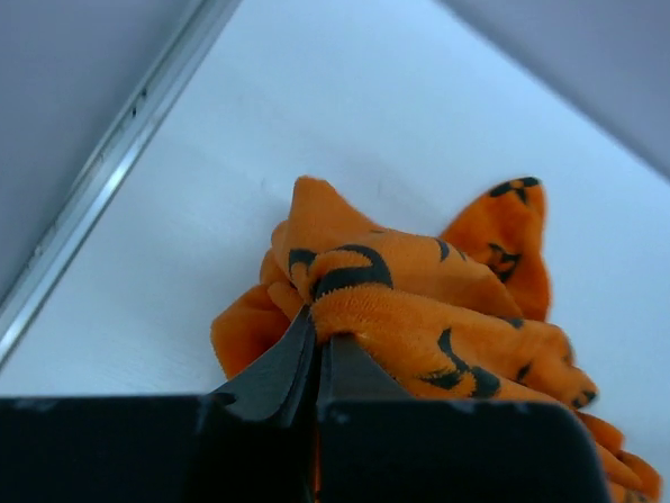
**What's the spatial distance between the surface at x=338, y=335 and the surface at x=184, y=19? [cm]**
39.5 centimeters

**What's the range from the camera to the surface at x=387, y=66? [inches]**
17.1 inches

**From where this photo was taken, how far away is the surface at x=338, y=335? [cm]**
11.1 centimeters

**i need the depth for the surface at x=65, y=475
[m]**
0.030 meters

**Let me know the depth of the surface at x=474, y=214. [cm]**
43.9 centimeters

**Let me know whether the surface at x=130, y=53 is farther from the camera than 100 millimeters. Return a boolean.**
true

